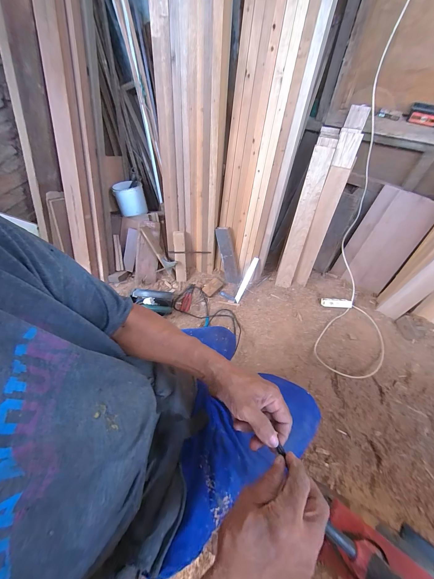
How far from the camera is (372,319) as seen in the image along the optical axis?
4.054 ft

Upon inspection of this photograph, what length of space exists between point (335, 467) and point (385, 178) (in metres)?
1.445

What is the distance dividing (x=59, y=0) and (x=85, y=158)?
513 mm

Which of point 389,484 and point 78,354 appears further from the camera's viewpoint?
point 389,484

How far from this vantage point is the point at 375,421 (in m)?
1.022

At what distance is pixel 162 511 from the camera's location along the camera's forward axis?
364 mm

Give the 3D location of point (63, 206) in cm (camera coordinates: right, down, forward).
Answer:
(-79.6, -44.6, 119.3)

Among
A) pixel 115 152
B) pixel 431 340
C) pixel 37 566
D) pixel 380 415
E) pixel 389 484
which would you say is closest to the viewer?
pixel 37 566

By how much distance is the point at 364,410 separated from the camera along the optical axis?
1044mm

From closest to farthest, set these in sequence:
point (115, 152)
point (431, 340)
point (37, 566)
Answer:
point (37, 566)
point (431, 340)
point (115, 152)

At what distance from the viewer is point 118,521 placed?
314 millimetres

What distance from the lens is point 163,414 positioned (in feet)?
1.307

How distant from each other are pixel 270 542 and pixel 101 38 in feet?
5.272

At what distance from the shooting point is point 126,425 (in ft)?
1.065

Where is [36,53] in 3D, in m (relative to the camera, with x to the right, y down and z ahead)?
(-0.708, -0.935, 0.848)

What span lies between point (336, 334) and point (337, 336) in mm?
11

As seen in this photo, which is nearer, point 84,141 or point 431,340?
point 84,141

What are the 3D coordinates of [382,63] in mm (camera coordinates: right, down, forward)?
(756, -1040, 914)

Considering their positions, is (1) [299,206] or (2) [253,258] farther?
(2) [253,258]

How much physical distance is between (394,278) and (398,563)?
1222 millimetres

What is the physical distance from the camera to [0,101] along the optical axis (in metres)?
1.008

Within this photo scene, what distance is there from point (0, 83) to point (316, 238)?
64.11 inches

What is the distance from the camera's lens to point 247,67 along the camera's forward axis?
2.451 ft
